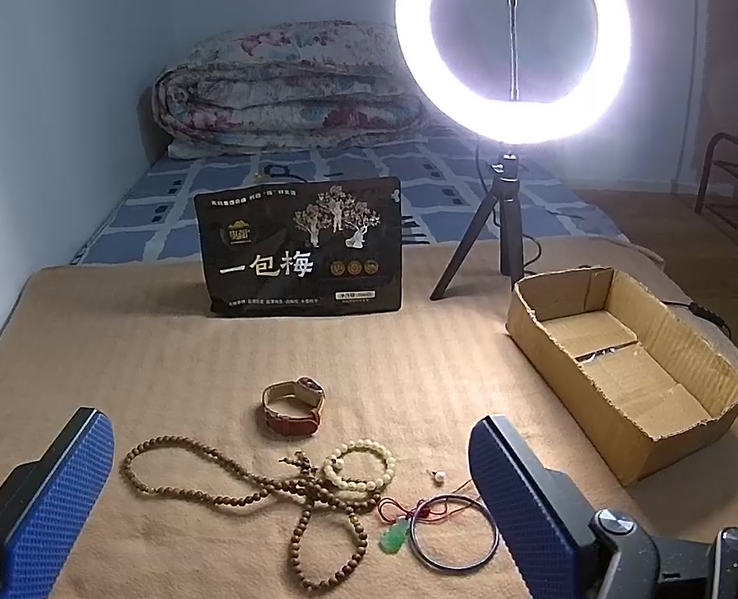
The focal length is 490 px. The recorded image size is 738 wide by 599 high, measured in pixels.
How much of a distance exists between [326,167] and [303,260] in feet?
1.98

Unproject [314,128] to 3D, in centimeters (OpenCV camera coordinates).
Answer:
(-13.3, -44.5, 122.6)

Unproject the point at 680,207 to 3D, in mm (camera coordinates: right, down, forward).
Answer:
(1445, -392, 1900)

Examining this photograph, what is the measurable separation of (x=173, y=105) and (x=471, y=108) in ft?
2.94

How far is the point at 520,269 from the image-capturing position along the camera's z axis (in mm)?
574

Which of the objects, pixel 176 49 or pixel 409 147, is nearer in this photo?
pixel 409 147

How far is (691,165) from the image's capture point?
1993mm

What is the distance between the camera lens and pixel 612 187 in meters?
2.04

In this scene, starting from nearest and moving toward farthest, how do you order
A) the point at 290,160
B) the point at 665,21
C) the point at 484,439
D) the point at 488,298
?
the point at 484,439
the point at 488,298
the point at 290,160
the point at 665,21

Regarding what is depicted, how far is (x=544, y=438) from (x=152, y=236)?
719 millimetres

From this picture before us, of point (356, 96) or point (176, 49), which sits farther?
point (176, 49)

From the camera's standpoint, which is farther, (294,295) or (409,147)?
(409,147)

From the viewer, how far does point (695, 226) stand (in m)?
1.74

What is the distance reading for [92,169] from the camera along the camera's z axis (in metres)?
0.84

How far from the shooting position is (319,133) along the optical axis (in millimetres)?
1237

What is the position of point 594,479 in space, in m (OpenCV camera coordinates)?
(0.208, 0.160, 0.389)

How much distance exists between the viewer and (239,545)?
1.094ft

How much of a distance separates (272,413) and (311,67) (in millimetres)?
966

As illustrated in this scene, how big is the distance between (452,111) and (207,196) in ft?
0.95

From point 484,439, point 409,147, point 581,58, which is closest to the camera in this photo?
point 484,439

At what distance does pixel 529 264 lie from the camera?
0.72m

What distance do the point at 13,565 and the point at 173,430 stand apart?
40.0cm

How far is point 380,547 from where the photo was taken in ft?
1.11
